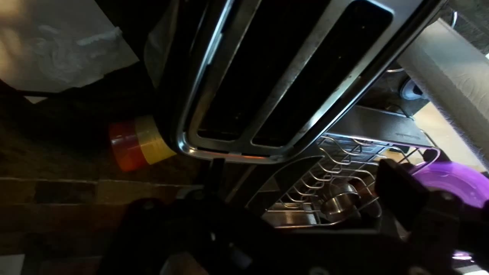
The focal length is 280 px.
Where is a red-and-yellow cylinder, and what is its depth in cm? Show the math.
Pixel: (139, 144)
Opposite edges: (133, 119), (148, 164)
Size in the image = sqrt((148 - 133)^2 + (164 - 119)^2) = 47 px
True size ≈ 7.5 cm
Depth = focal length * true size / size in the image = 280 * 7.5 / 47 = 44.7 cm
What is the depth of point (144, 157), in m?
0.428
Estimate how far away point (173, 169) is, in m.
0.552
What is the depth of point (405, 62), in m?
0.379
